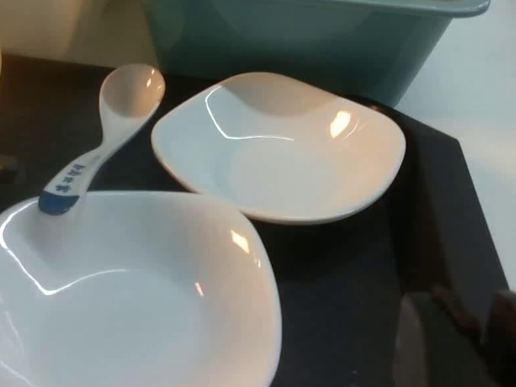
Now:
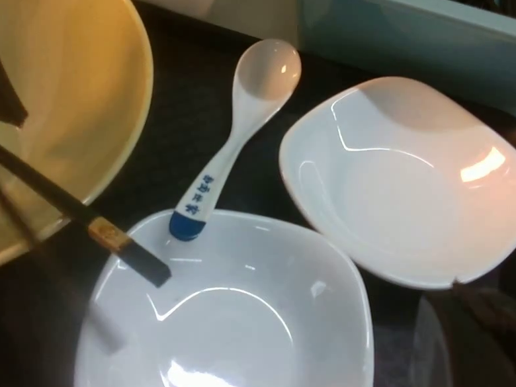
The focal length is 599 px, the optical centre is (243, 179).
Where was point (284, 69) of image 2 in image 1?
[149, 82]
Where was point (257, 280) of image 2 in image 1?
[146, 255]
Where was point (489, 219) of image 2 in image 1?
[365, 168]
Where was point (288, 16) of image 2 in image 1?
[148, 51]
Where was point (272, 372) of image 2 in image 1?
[175, 338]
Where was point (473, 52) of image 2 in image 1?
[316, 34]
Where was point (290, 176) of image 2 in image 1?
[165, 158]
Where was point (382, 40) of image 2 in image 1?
[235, 41]
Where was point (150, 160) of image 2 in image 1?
[19, 179]
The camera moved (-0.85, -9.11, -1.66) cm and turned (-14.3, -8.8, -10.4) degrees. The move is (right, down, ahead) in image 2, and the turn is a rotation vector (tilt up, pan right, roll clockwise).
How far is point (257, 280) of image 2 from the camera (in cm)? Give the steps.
In image 1: (146, 255)
Lens distortion: small
Without the rotation = (146, 255) rotated by (14.3, 8.8, 10.4) degrees = (240, 95)
Parallax in y = 95 − 280 = -185 px
Pixels from centre = 95 − 179 = -84 px
Depth = (focal length × move down − pixels from centre × move ahead) ÷ parallax = (599 × (-9.11) − (-84) × (-1.66)) ÷ (-185) = (-5456.89 − 139.44) ÷ (-185) = -5596.33 ÷ (-185) = 30.3 cm
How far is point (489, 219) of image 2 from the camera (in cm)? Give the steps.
In image 1: (365, 168)
Lens distortion: small
Without the rotation = (365, 168) rotated by (14.3, 8.8, 10.4) degrees = (485, 44)
Parallax in y = 44 − 219 = -175 px
Pixels from centre = 44 − 179 = -135 px
Depth = (focal length × move down − pixels from centre × move ahead) ÷ parallax = (599 × (-9.11) − (-135) × (-1.66)) ÷ (-175) = (-5456.89 − 224.1) ÷ (-175) = -5680.99 ÷ (-175) = 32.5 cm
